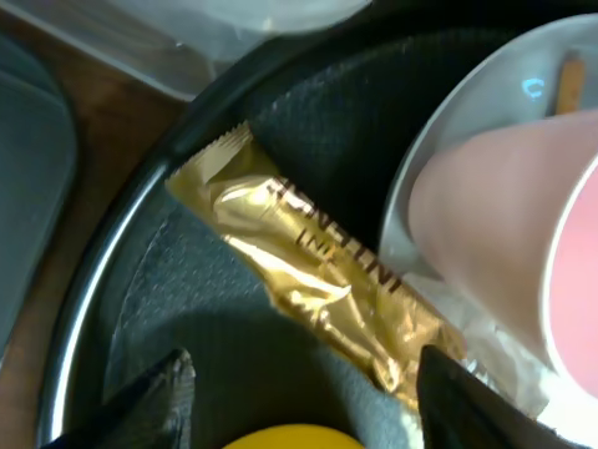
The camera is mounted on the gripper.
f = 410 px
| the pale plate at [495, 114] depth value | 166 mm. |
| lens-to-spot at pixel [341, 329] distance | 138 mm. |
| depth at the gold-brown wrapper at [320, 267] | 133 mm. |
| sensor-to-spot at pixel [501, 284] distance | 101 mm. |
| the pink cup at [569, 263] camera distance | 127 mm. |
